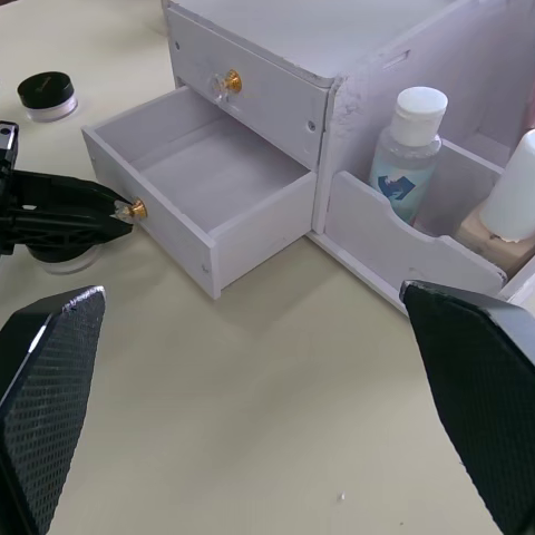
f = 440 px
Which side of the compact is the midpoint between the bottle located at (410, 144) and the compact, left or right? right
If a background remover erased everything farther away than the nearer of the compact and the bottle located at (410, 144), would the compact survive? no
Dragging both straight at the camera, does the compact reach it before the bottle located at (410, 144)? no
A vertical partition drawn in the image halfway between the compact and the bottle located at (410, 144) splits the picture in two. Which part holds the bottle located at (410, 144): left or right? right
